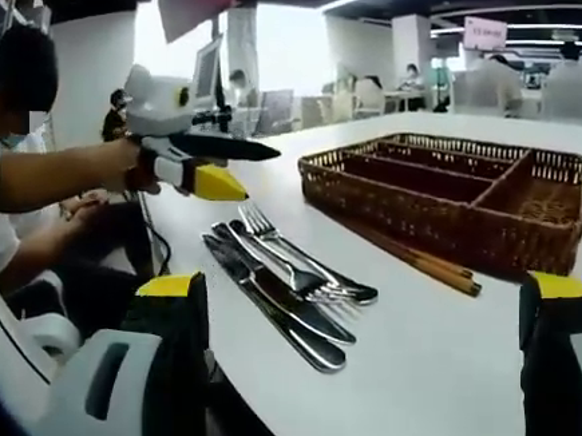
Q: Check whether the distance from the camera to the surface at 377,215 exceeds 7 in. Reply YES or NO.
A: YES
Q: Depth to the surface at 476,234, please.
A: 7.4 in
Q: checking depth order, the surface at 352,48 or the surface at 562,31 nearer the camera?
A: the surface at 562,31
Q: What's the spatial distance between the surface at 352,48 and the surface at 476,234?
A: 200.8 in
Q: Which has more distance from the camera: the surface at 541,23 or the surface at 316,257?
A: the surface at 541,23
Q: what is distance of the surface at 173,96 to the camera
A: 10.8 in
